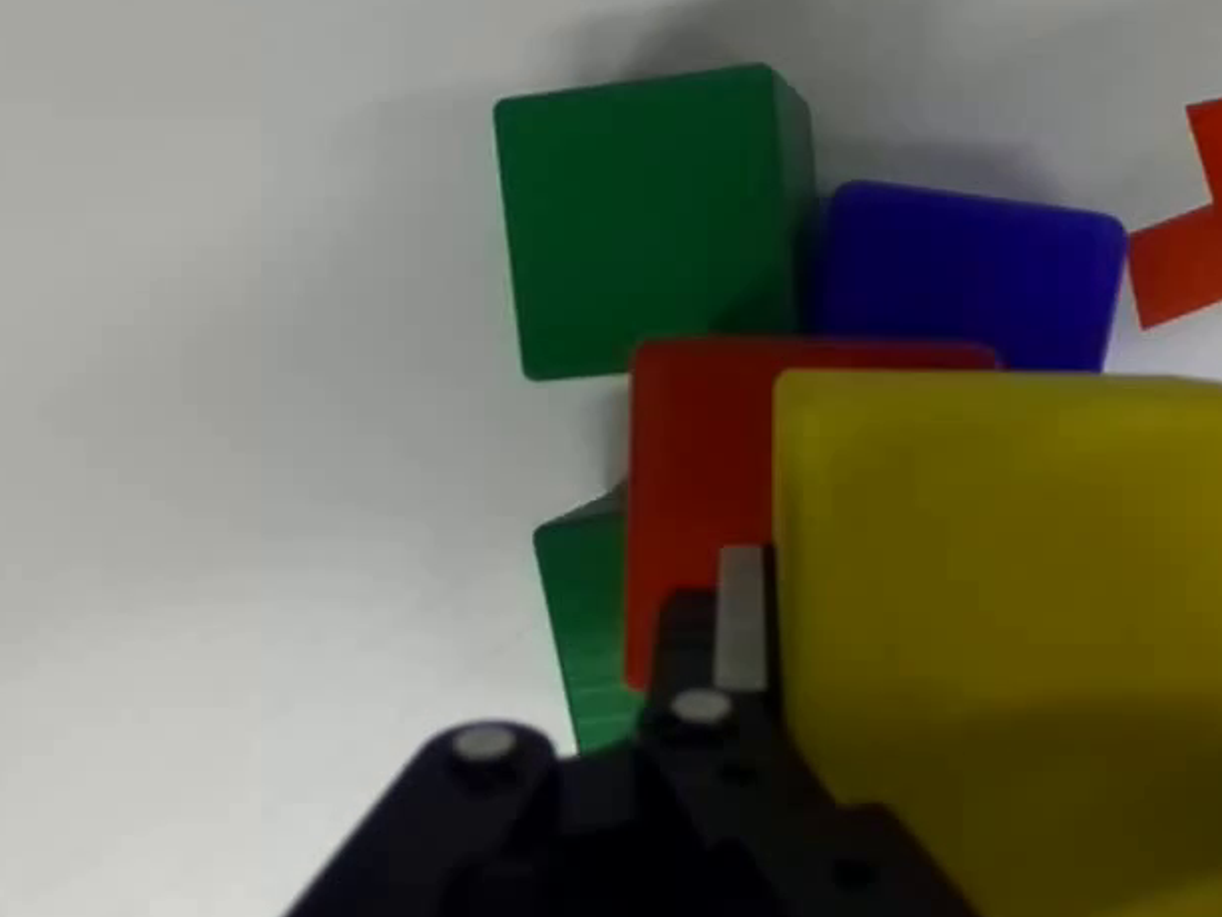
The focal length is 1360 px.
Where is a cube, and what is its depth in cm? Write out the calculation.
Position in the image: (947, 266)
Endpoints: (822, 259), (1114, 299)
Apparent span = √((1114 − 822)² + (299 − 259)²) = 295 px
Actual span ≈ 4.8 cm
Depth = focal length × actual span / apparent span = 1360 × 4.8 / 295 = 22.1 cm
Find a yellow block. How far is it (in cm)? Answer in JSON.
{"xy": [1063, 541], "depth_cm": 12.7}
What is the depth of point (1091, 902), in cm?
13.1
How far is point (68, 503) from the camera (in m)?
0.319
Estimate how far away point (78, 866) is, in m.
0.331
